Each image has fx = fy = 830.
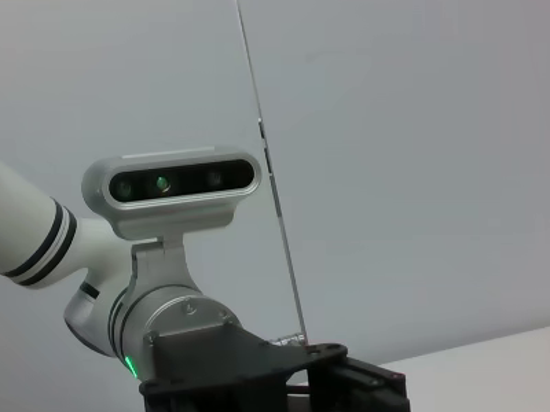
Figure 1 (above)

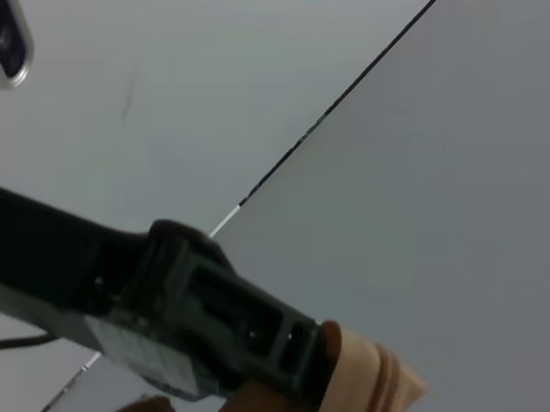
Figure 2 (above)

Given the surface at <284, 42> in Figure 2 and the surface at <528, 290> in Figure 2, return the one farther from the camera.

the surface at <284, 42> in Figure 2

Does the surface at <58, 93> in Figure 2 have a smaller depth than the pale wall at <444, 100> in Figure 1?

yes

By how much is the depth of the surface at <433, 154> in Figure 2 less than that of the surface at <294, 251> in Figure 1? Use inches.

4.7 inches

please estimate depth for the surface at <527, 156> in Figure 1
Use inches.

around 35.1 inches

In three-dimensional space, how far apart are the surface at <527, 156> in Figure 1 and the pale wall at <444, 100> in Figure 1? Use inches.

around 4.2 inches

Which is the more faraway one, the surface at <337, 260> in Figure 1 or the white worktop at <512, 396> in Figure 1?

the surface at <337, 260> in Figure 1

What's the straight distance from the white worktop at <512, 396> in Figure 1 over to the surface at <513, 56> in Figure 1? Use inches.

around 13.8 inches

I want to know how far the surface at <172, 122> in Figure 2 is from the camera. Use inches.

around 31.0 inches

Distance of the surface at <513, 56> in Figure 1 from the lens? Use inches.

around 34.5 inches

